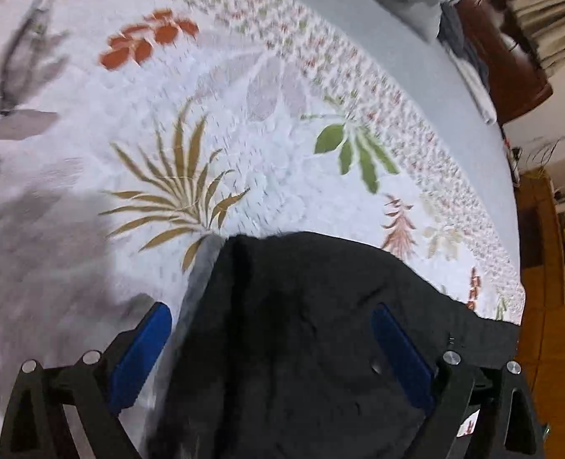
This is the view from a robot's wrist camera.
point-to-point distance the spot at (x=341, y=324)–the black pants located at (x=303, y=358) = 1.6 inches
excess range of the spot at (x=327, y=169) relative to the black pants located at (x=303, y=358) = 2.7 inches
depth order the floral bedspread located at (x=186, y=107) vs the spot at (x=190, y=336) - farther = the floral bedspread located at (x=186, y=107)
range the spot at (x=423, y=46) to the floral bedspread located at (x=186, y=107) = 31.8 inches
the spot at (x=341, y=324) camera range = 7.1 inches
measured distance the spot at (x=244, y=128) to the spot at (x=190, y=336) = 6.0 inches
